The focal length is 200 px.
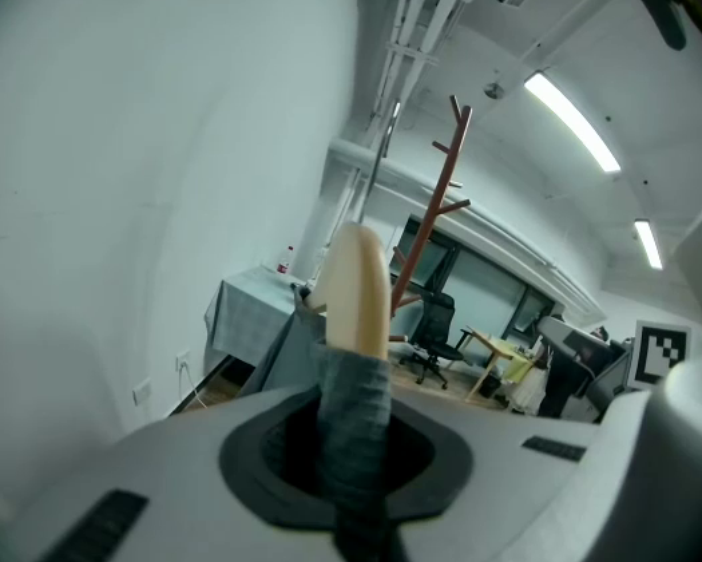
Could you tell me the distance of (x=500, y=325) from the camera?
2.790m

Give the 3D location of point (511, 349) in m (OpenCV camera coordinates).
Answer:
(1.996, 0.843, 2.067)

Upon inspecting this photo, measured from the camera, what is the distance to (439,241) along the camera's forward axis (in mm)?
2470

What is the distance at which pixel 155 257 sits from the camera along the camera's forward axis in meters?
0.406

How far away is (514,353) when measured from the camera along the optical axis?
1.967 meters

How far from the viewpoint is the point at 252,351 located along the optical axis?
2.865 ft

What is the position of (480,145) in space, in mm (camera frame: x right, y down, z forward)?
(1538, -1585, 1881)

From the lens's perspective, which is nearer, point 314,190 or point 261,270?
point 261,270

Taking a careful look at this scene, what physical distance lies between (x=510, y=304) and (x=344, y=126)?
3.358 m

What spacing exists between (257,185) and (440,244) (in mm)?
2332

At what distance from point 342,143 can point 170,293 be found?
1728 millimetres

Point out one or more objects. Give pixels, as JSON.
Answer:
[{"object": "hanger", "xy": [355, 295]}]

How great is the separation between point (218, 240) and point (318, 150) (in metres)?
1.139

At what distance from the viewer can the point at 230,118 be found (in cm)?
44.6

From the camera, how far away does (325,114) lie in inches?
45.26

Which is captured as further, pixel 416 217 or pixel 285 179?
pixel 416 217

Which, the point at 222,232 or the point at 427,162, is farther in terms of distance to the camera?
the point at 427,162

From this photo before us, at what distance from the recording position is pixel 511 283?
265.5cm
